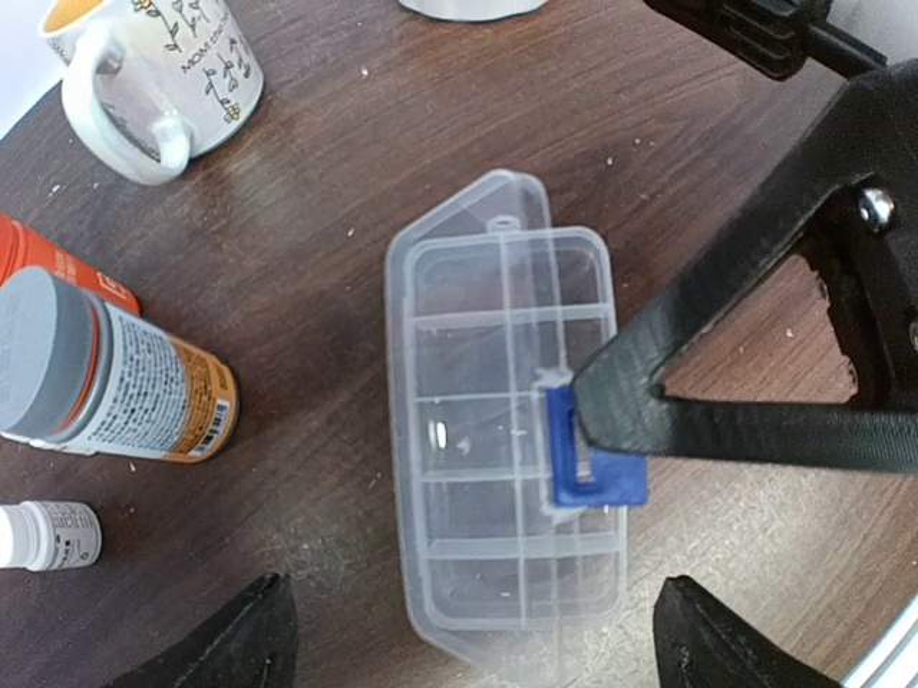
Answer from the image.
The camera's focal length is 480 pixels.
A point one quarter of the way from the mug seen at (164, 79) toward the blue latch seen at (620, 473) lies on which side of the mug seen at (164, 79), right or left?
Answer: right
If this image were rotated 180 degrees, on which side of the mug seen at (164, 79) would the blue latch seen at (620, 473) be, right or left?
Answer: left
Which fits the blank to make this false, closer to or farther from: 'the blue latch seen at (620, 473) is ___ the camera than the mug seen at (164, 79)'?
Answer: farther from
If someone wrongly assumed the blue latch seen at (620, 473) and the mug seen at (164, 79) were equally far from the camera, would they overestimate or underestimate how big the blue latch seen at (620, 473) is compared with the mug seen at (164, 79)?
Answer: overestimate
